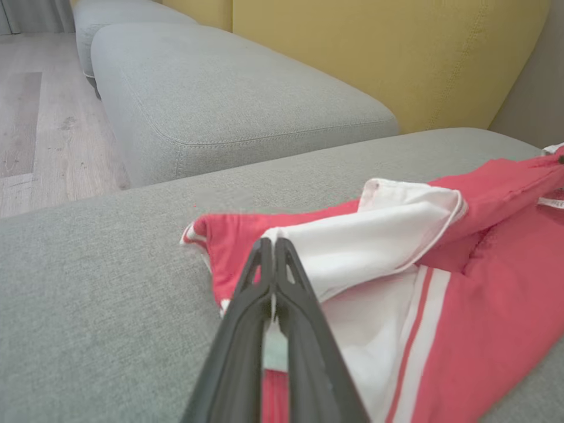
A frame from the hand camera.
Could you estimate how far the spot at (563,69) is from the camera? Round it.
approx. 67 cm
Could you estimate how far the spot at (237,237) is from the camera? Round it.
approx. 15 cm
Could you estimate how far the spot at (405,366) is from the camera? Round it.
approx. 14 cm
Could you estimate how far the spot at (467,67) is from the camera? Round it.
approx. 61 cm
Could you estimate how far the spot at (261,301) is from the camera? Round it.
approx. 7 cm
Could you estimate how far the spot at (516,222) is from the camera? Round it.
approx. 26 cm
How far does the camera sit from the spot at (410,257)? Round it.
approx. 15 cm
